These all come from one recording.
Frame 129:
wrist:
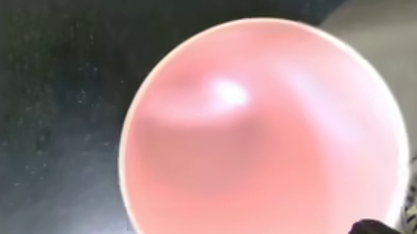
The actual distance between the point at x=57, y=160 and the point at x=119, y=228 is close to 0.041 metres.
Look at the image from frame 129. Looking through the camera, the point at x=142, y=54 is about 0.218 metres away.
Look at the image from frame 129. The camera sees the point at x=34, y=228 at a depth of 0.208 metres.
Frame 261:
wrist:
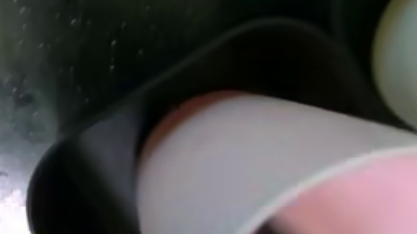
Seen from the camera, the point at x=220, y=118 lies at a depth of 0.121 metres.
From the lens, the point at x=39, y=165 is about 0.152 metres away.
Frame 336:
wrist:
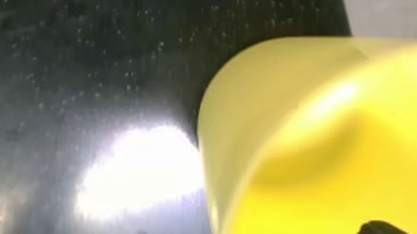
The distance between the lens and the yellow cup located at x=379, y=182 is 0.159 metres.
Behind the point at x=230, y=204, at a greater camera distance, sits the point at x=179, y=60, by 0.083 metres.
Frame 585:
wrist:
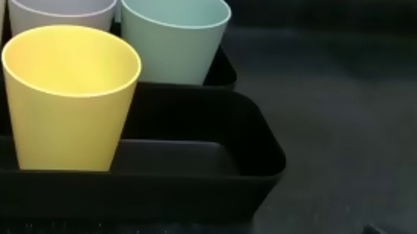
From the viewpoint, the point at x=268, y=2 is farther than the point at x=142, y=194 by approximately 0.244 metres.
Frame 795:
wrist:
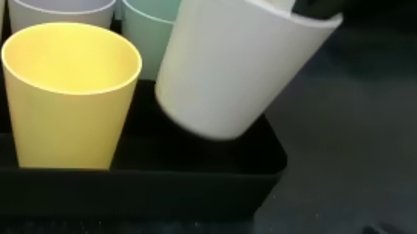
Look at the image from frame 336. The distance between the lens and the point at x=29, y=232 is 0.170 metres.
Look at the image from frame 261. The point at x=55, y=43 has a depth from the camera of 0.146 metres.
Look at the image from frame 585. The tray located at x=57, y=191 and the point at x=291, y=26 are 0.354 metres apart.
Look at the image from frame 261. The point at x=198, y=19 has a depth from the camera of 0.157 metres.
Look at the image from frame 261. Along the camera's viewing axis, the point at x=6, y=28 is 0.140 metres out.
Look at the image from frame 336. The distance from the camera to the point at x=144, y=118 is 0.169 metres.
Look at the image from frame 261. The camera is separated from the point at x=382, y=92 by 0.171 metres.
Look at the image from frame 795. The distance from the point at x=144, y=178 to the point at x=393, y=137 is 0.241 metres.
